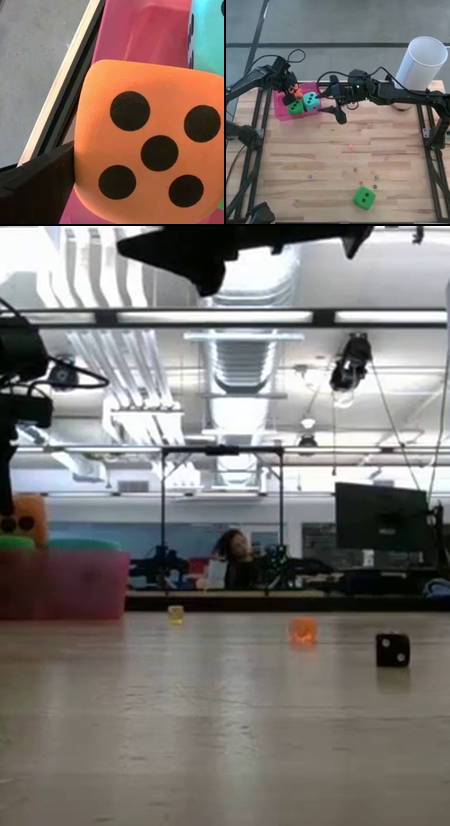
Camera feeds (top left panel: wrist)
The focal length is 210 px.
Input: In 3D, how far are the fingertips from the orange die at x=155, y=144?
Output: 1.6 centimeters
